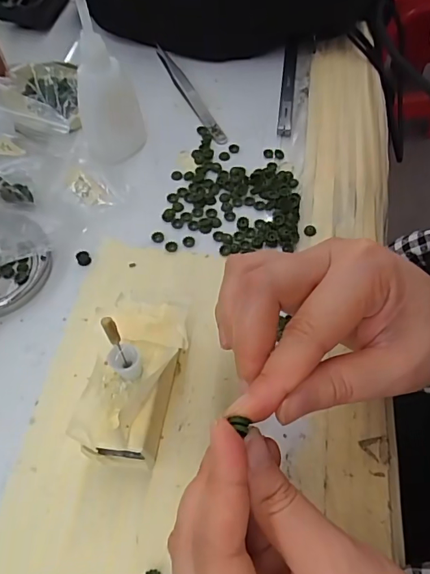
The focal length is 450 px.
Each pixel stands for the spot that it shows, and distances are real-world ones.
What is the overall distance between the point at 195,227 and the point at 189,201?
24mm

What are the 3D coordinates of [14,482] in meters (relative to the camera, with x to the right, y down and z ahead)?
(-0.100, 0.101, 0.232)

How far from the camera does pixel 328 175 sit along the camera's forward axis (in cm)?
33.8

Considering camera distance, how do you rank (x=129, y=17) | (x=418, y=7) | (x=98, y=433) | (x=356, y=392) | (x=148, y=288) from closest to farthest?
(x=356, y=392)
(x=98, y=433)
(x=148, y=288)
(x=129, y=17)
(x=418, y=7)

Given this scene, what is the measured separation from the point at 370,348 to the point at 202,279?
142mm

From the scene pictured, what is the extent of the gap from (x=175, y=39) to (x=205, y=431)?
34.5cm

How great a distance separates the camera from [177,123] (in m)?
0.377

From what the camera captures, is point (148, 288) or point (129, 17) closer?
point (148, 288)

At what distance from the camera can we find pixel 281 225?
0.312 metres

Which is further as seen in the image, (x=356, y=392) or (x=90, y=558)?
(x=90, y=558)

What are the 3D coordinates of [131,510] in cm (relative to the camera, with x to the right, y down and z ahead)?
(-4.0, 11.3, 22.1)

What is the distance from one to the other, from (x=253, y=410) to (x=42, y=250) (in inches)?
8.01

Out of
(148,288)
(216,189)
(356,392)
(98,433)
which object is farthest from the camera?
(216,189)

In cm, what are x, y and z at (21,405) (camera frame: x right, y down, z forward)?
(-10.5, 6.8, 25.7)

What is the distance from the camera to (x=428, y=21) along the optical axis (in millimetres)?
1539

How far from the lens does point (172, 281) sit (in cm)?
30.0

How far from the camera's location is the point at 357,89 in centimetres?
39.8

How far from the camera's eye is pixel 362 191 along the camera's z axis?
331 millimetres

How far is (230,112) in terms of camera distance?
1.264 feet

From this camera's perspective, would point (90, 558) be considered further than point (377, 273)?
Yes

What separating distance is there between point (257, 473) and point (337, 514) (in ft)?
0.283

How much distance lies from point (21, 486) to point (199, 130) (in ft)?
0.921

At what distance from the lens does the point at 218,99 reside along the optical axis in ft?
1.303
